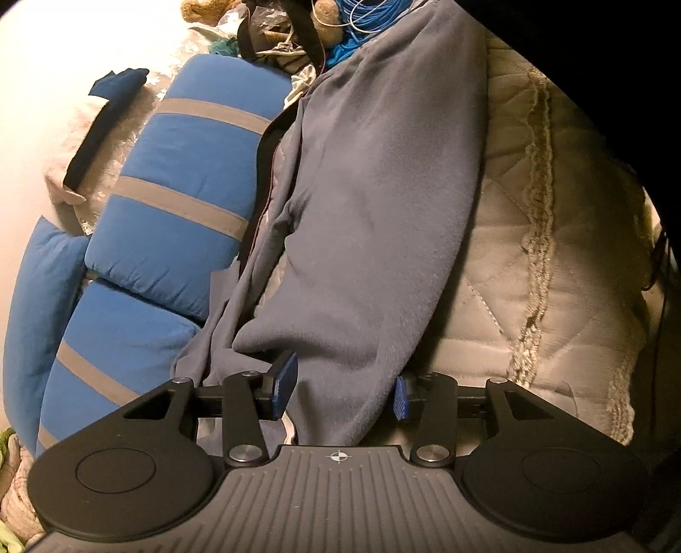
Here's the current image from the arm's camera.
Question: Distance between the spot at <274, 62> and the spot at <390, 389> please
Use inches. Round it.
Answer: About 29 in

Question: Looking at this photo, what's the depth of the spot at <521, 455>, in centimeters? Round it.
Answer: About 5 cm

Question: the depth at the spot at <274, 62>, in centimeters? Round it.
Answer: About 59 cm

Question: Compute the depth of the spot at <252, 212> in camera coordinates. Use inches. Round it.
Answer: About 23 in

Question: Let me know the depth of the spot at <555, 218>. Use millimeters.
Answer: About 122 mm

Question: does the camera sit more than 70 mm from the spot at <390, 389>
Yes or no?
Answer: Yes

